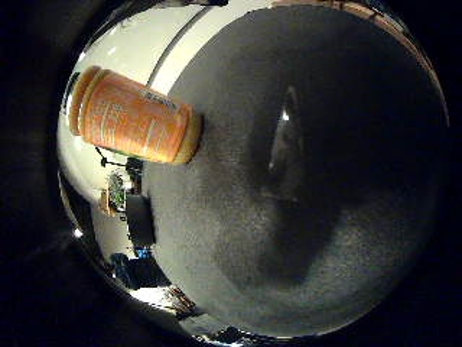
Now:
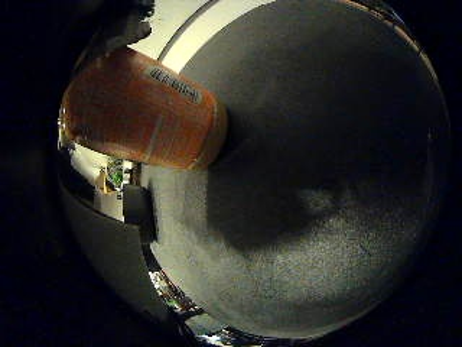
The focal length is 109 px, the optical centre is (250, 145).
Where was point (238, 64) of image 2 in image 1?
[193, 94]
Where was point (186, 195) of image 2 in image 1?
[167, 186]
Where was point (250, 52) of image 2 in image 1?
[200, 84]
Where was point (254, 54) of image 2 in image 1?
[201, 85]
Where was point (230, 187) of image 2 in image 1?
[183, 170]
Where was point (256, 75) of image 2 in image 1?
[198, 103]
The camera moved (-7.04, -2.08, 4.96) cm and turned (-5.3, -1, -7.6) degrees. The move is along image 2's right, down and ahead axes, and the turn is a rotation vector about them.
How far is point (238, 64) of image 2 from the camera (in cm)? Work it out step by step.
Match in image 1: (193, 94)
Lens distortion: too large to triangulate
Depth ≈ 11.2 cm
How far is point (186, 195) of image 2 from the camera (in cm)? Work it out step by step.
Match in image 1: (167, 186)
Lens distortion: too large to triangulate
Depth ≈ 10.3 cm
